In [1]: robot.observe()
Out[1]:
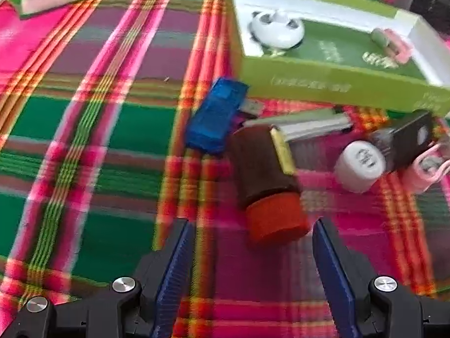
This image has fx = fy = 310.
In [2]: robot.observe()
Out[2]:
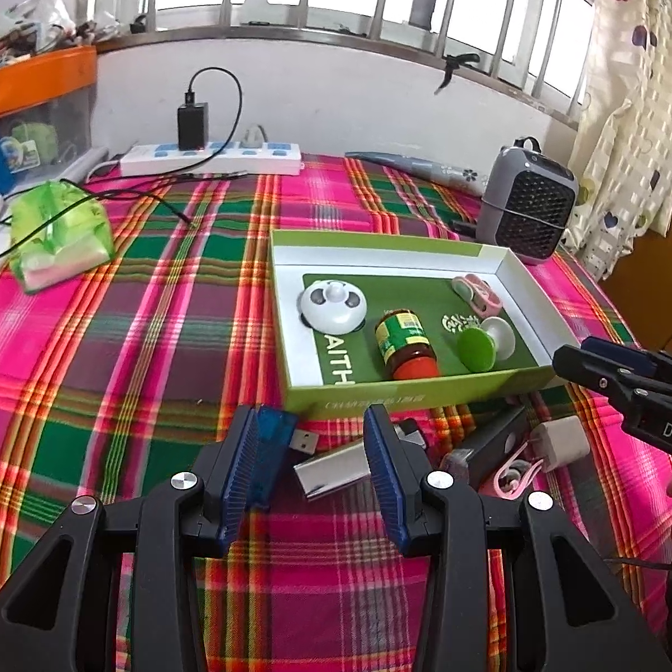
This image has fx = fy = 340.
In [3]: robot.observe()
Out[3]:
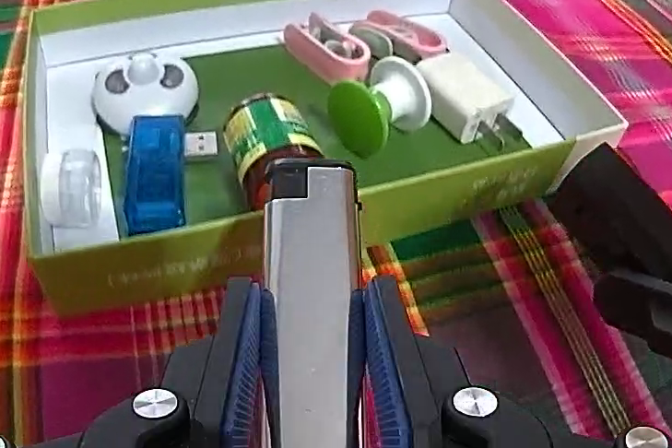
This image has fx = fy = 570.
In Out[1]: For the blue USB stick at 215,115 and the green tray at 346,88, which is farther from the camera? the green tray
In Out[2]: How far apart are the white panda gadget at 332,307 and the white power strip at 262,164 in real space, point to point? about 28.4 cm
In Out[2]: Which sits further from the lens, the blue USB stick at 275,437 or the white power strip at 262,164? the white power strip
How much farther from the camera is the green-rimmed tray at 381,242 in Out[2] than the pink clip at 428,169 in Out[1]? 9.8 cm
